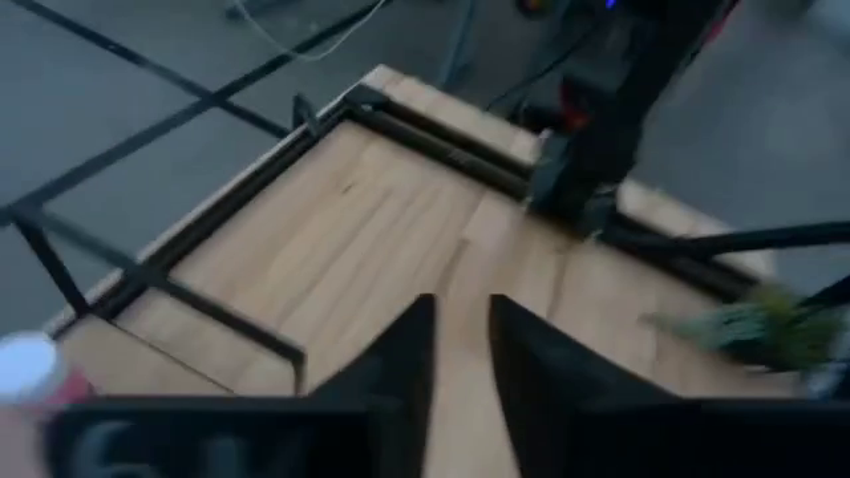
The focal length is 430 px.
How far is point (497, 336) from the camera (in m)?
0.099
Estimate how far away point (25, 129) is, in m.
1.568
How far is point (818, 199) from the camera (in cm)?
247.7
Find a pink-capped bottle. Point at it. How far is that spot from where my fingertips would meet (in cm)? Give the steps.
Where the fingertips would meet: at (467, 318), depth ≈ 11.0 cm
Pink-capped bottle: at (43, 384), depth ≈ 25.3 cm
Ahead = object depth − fingertip depth = 25.3 − 11.0 = 14.3 cm
Right of the fingertips ≈ -23.9 cm
Down from the fingertips ≈ 6.5 cm
Straight-line distance = √(ahead² + right² + down²) = √(14.3² + (-23.9)² + 6.5²) = 28.6 cm
